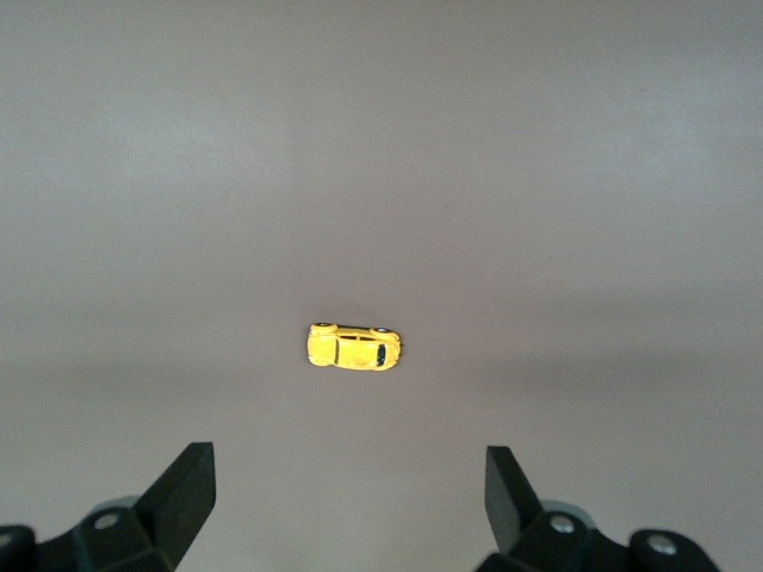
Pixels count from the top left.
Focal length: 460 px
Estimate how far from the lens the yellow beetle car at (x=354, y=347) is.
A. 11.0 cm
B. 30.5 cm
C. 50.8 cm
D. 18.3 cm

C

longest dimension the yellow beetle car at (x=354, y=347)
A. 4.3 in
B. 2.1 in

A

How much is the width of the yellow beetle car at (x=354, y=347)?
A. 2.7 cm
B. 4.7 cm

B

